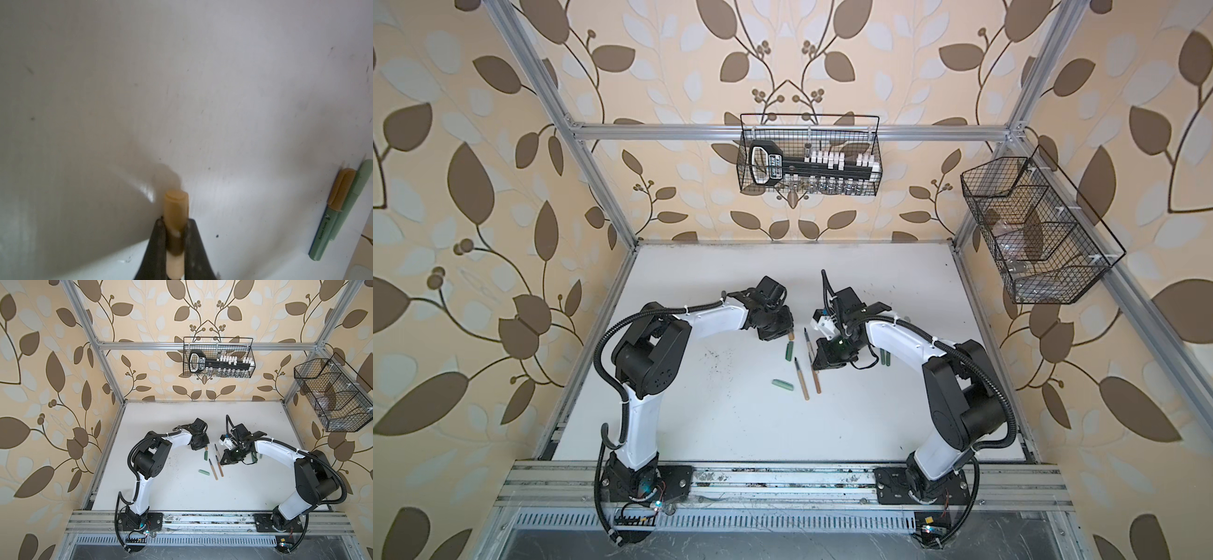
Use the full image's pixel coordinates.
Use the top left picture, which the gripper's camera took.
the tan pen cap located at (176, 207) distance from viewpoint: 7.9 centimeters
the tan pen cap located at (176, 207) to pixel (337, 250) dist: 44.0 centimeters
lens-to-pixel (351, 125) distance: 21.6 centimeters
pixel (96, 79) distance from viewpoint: 6.1 centimeters
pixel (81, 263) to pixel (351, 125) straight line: 30.9 centimeters
